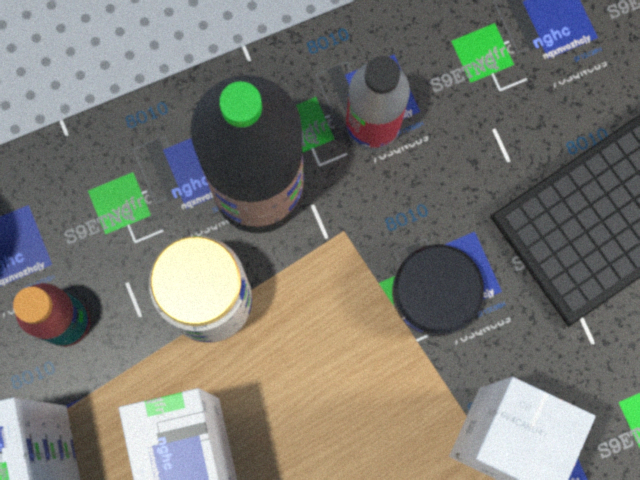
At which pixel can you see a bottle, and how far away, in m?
(51, 315), 1.056 m

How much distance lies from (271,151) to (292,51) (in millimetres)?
304

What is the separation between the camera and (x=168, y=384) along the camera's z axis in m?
1.172

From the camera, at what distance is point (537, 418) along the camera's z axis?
3.199ft

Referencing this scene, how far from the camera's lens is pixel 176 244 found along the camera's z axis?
1.044 meters

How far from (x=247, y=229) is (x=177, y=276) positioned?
156mm

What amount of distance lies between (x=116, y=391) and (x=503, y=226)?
40.1 cm

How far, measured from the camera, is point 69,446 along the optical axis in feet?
3.739

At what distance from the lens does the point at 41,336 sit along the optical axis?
1076 millimetres

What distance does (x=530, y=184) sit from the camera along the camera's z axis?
3.960ft

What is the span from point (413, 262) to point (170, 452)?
32.5 centimetres

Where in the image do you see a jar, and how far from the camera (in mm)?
(201,289), 1038 mm

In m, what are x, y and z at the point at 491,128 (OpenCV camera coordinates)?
(0.169, -0.110, 1.216)

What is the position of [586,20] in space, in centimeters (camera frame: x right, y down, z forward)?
(26.7, -22.0, 123.5)

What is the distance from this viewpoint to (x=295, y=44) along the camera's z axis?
4.032 feet

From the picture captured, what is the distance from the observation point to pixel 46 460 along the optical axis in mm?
1029

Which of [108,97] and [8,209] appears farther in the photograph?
[108,97]

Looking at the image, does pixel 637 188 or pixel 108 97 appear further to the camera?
pixel 108 97

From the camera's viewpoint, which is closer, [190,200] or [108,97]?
[190,200]
